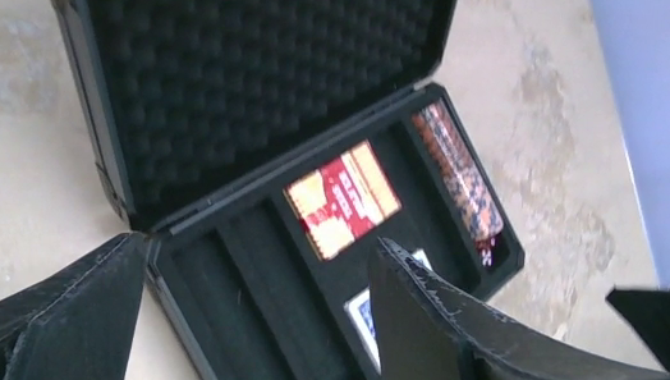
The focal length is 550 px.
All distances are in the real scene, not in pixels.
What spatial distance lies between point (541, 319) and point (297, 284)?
0.33 meters

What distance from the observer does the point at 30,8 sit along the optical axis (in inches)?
15.91

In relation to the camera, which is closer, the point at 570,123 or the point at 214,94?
the point at 214,94

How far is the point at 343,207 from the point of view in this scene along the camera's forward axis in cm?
46.3

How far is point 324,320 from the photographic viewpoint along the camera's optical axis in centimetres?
46.5

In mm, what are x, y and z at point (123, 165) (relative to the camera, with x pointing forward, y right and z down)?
(326, -129, -15)

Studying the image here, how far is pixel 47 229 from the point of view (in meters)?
0.40

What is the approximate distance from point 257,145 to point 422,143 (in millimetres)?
172

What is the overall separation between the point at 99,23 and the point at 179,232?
0.17 meters

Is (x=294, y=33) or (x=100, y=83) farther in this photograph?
(x=294, y=33)

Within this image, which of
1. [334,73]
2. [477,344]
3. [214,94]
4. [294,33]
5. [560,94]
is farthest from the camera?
[560,94]

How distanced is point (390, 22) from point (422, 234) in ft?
0.64

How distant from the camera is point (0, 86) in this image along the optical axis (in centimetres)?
38.7

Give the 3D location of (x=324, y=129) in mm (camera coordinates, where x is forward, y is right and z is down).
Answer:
(467, -10, -51)

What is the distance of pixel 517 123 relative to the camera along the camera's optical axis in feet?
2.24

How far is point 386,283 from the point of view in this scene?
0.12 m

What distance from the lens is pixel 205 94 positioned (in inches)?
14.30

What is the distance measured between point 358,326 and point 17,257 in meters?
0.27

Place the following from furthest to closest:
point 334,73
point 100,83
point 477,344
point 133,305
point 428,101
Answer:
point 428,101, point 334,73, point 100,83, point 133,305, point 477,344

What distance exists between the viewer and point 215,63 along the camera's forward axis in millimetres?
357

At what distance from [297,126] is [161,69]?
15.3 cm

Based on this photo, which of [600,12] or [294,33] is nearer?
[294,33]

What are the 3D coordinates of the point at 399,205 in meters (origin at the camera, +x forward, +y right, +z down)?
(0.494, 0.055, 0.013)
